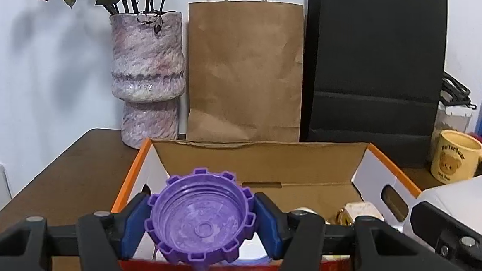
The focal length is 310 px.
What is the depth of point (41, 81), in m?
0.65
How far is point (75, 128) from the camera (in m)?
0.68
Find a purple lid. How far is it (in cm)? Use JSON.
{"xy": [200, 222], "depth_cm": 13.9}
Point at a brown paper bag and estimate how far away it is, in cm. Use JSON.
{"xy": [243, 46], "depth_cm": 50.6}
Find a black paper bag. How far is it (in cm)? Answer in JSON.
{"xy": [374, 37], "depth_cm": 42.5}
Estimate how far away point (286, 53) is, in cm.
49.7
